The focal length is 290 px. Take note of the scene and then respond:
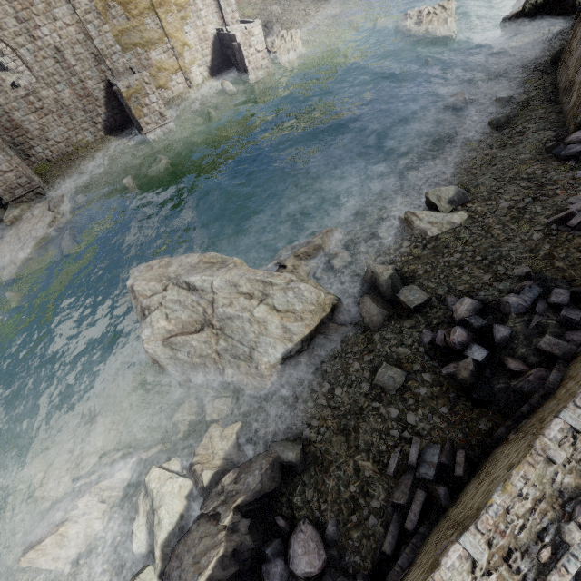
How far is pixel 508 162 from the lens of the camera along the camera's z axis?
34.8 feet

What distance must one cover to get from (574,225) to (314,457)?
8747 millimetres

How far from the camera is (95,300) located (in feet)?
49.2

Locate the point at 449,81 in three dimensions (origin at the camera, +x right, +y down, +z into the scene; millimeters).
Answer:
(9341, -12268, 17031)

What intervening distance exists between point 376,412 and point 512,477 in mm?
3603

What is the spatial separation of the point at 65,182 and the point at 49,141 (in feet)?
10.8

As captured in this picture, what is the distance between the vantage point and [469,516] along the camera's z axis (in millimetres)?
3838

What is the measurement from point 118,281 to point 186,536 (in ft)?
41.2

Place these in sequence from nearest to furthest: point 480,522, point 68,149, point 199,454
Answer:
point 480,522
point 199,454
point 68,149

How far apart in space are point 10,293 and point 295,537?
18011 mm

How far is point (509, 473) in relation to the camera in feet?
12.0

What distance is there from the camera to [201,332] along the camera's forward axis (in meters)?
9.24

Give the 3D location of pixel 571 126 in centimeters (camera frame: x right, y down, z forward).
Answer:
(980, -572, 1013)

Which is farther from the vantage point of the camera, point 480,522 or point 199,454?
point 199,454

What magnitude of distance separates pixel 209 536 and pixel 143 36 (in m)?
28.4

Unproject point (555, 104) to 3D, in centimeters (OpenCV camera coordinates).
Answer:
(1063, -746, 1167)

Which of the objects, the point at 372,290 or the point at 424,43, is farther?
the point at 424,43

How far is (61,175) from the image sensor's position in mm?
20453

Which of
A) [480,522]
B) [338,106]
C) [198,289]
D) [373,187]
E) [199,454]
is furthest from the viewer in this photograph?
[338,106]

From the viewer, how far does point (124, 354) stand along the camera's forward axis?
12.7 metres

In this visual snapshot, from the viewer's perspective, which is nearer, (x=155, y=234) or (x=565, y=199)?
(x=565, y=199)

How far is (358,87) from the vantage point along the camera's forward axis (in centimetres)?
2012

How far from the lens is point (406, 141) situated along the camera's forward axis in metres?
15.1
